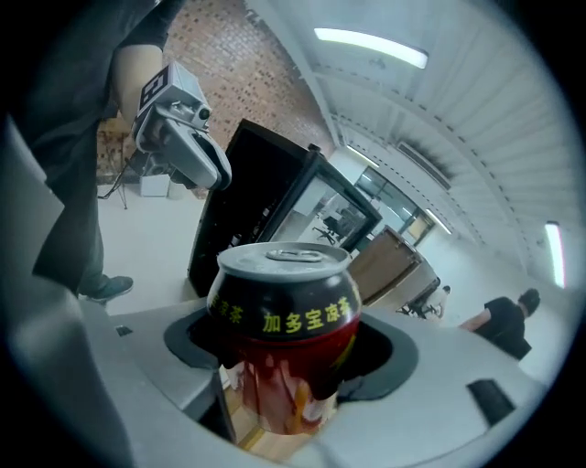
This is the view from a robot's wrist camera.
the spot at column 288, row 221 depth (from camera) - 405mm
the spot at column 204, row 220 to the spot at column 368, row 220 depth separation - 142mm
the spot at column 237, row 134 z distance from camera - 468mm
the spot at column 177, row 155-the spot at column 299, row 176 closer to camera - The spot at column 177, row 155
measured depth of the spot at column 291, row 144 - 363mm
